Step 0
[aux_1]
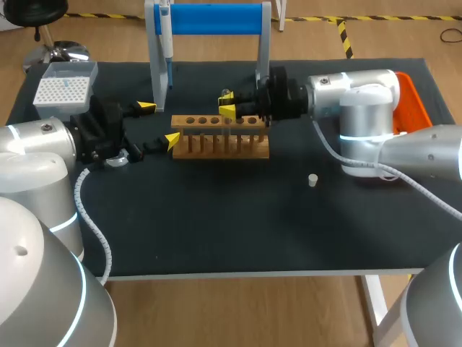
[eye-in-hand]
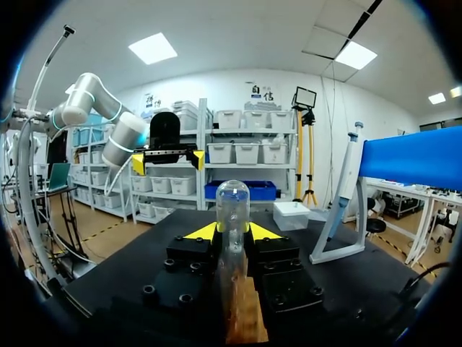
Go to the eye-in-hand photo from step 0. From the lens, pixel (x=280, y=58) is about 1.87m away.
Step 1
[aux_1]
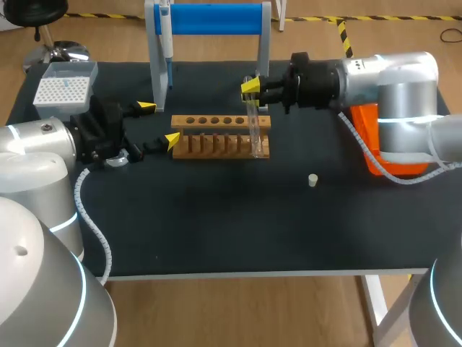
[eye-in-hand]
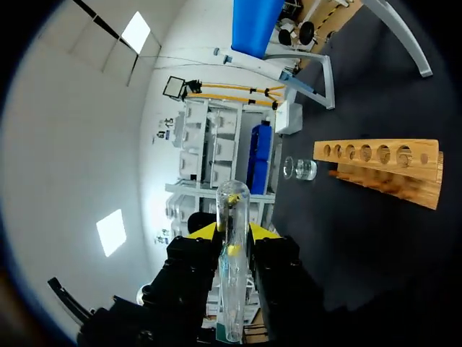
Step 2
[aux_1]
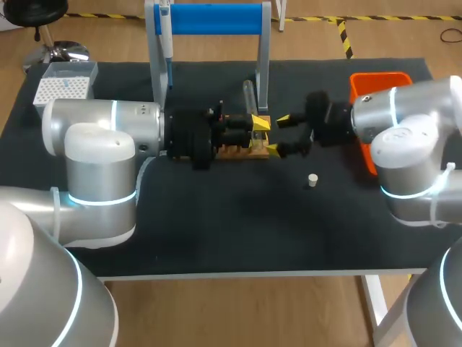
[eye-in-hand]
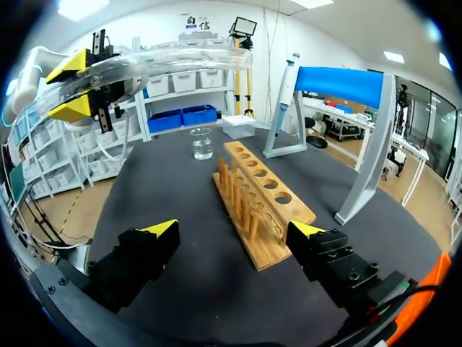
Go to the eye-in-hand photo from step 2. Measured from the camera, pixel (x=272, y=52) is 2.06m away.
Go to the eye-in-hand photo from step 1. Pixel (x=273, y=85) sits 2.21m from the camera.
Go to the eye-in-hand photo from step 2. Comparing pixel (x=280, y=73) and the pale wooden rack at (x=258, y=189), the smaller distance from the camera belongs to the pale wooden rack at (x=258, y=189).
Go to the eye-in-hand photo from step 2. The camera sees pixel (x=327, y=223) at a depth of 0.22m.
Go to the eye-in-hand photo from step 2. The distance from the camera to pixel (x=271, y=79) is 2.31m.
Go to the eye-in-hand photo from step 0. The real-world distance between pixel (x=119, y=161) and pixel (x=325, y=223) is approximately 0.56m.
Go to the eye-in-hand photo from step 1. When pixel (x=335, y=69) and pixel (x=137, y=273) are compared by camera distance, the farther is pixel (x=137, y=273).
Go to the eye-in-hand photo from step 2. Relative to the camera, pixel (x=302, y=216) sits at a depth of 0.15m.
